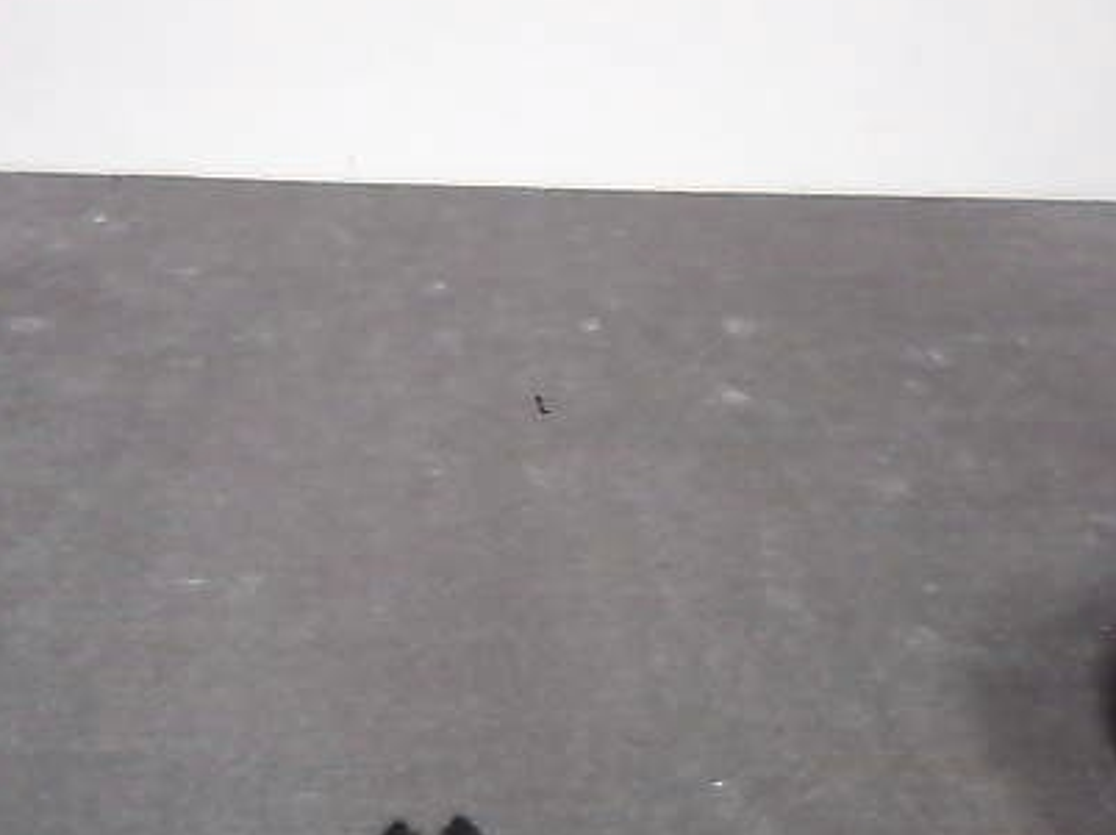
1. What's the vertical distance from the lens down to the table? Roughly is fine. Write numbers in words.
twenty-one centimetres
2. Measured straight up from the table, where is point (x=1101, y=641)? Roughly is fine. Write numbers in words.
zero centimetres
